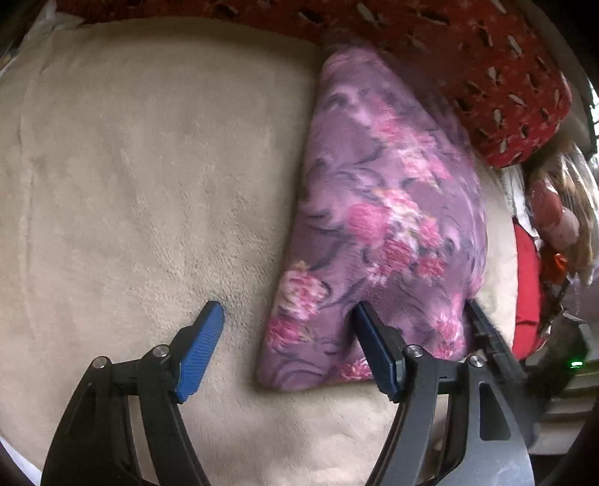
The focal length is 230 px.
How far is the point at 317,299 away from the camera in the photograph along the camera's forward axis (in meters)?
0.106

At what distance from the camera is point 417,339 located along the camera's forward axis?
0.388ft

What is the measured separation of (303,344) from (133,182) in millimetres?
133

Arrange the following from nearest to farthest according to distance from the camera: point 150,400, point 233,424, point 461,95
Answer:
1. point 150,400
2. point 233,424
3. point 461,95

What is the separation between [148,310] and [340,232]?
10.8 cm

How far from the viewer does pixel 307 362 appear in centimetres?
10.3

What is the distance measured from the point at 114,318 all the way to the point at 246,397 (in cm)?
8.7

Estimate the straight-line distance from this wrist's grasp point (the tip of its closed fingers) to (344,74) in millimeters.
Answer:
170

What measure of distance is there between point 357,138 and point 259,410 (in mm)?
171

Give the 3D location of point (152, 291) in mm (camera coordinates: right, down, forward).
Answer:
(-75, 25, 107)

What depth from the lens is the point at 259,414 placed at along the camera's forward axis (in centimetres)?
10.9

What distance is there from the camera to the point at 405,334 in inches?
4.65

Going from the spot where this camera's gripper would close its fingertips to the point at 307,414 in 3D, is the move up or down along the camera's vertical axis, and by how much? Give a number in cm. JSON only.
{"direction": "down", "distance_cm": 7.2}

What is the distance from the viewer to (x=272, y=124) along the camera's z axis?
0.148 metres

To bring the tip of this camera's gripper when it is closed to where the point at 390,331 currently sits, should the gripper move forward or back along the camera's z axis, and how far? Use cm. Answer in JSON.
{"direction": "back", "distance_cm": 4.1}

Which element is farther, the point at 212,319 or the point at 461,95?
the point at 461,95

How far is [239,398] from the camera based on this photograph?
4.27 inches

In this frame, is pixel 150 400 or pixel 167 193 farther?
pixel 167 193

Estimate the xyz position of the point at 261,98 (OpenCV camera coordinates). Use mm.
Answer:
(-22, -113, 151)

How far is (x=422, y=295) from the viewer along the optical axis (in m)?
0.117

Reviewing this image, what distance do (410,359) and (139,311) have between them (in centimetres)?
13.1

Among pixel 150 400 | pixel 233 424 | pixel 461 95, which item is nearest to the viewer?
pixel 150 400

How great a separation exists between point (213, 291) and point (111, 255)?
2.56 inches

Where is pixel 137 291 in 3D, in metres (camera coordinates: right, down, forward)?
(-0.083, 0.025, 0.104)

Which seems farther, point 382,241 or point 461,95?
point 461,95

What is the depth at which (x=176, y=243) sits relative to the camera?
11.7 centimetres

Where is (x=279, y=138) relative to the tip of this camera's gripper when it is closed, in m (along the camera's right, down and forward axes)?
(-0.007, -0.109, 0.017)
